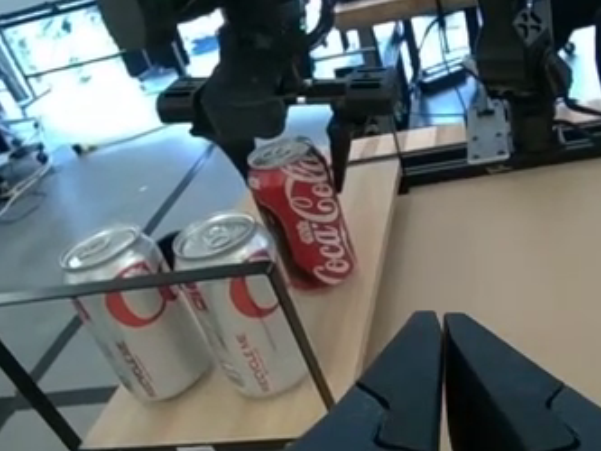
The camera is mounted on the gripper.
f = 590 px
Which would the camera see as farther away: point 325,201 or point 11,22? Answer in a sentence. Point 11,22 is the farther one.
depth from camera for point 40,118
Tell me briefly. 4.8 metres.
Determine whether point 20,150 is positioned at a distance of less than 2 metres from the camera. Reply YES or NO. NO
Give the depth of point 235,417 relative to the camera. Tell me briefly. Maybe 0.4 metres.
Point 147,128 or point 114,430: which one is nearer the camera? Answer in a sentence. Pretty sure it's point 114,430.
